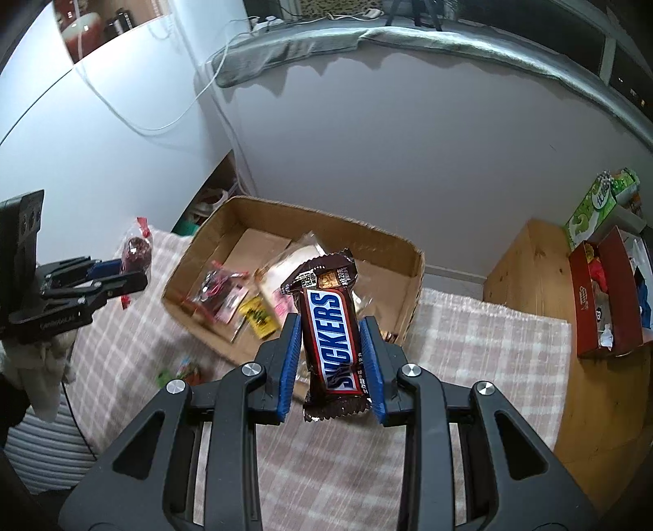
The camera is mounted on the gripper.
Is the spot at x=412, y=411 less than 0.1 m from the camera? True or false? True.
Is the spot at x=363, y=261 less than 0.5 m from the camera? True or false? True.
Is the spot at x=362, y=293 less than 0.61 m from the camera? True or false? True.
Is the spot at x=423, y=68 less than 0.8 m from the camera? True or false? True.
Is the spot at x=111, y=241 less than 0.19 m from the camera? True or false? False.
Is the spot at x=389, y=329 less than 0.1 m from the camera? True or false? False.
